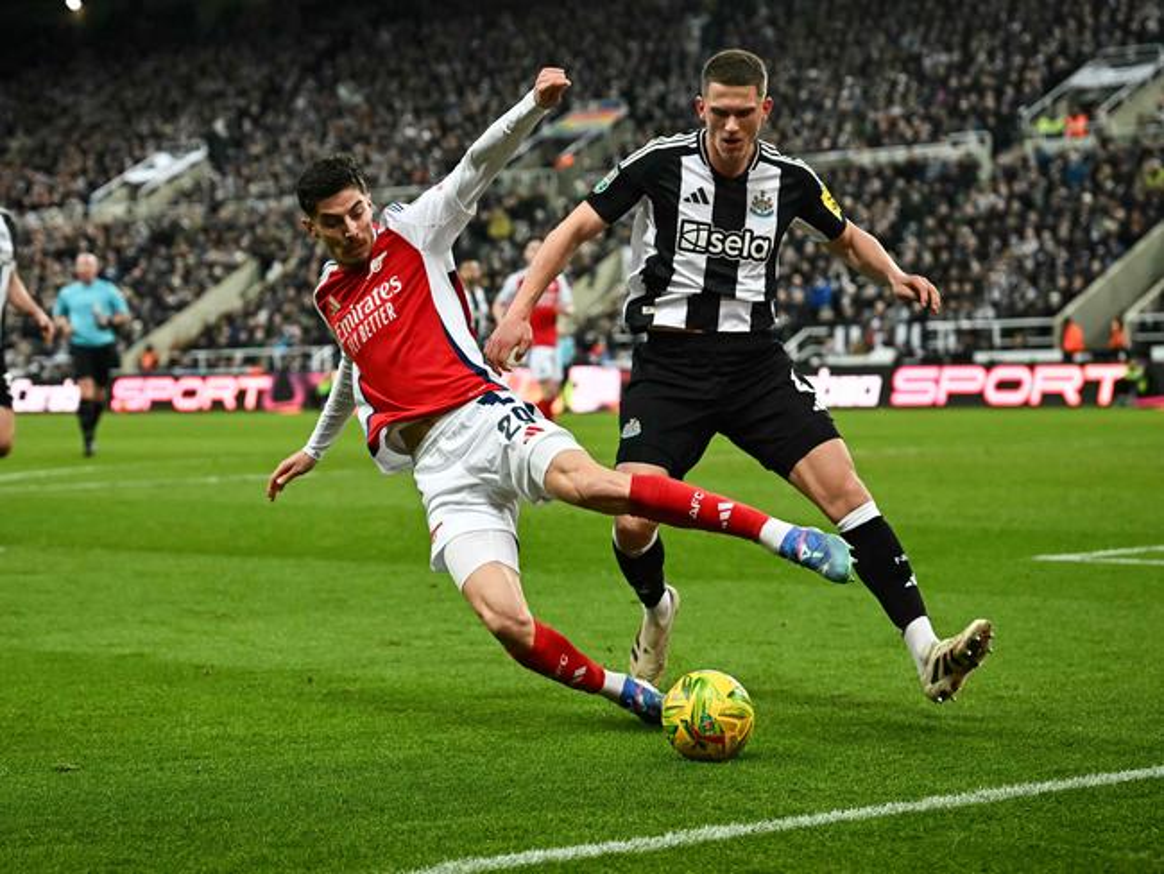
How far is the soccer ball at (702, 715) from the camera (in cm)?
546.1
